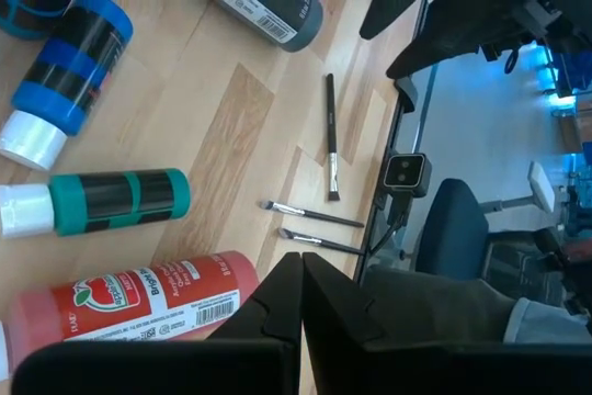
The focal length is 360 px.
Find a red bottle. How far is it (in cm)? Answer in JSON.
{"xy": [169, 301], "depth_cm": 20.0}
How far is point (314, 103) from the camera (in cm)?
36.0
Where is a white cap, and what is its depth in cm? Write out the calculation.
Location: (30, 140)
Endpoints: (18, 163), (40, 119)
Size in pixels = √((40 - 18)² + (163 - 119)²) = 49 px
True size ≈ 2.5 cm
Depth = focal length × true size / size in pixels = 360 × 2.5 / 49 = 18.4 cm
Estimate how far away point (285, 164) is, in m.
0.332
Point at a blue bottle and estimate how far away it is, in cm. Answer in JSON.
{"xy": [57, 93], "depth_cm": 17.8}
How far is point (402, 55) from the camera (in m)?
0.211
